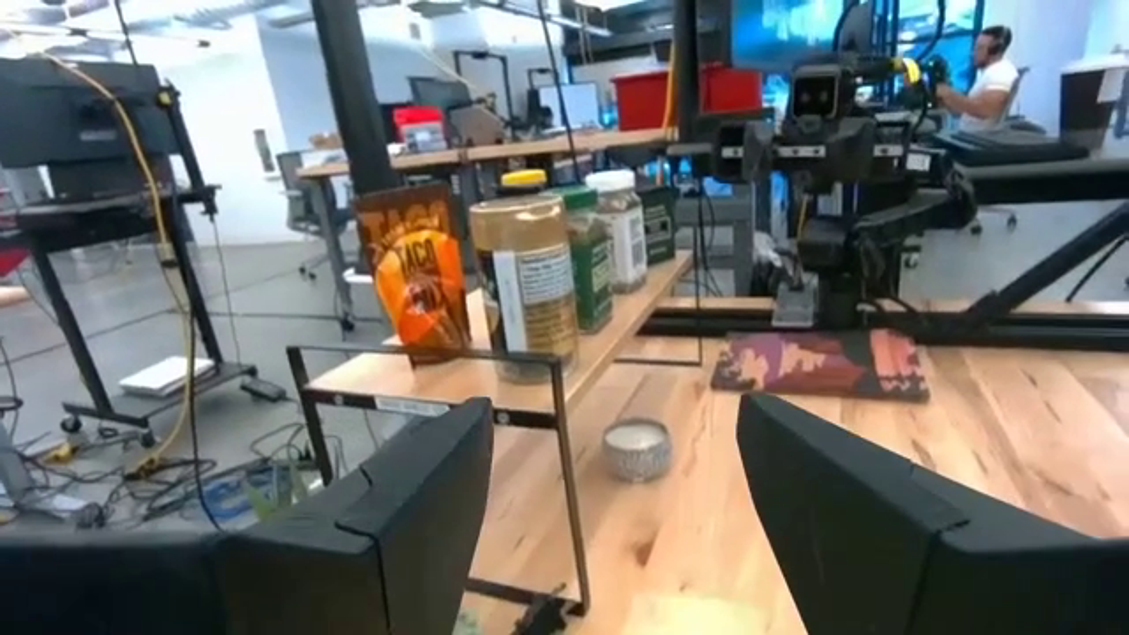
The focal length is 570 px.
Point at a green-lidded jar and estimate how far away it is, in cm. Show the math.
Pixel: (590, 240)
Edge pixels: (576, 186), (602, 327)
Span in pixels = √((602 - 576)² + (327 - 186)²) = 143 px
Actual span ≈ 10.8 cm
Distance = focal length × actual span / span in pixels = 570 × 10.8 / 143 = 43.0 cm
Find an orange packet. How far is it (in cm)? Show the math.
Pixel: (410, 244)
Edge pixels: (400, 187), (425, 346)
Span in pixels = √((425 - 400)² + (346 - 187)²) = 161 px
Actual span ≈ 11.1 cm
Distance = focal length × actual span / span in pixels = 570 × 11.1 / 161 = 39.3 cm
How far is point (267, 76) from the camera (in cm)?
494.0
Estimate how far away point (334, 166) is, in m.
3.065
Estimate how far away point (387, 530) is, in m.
0.060
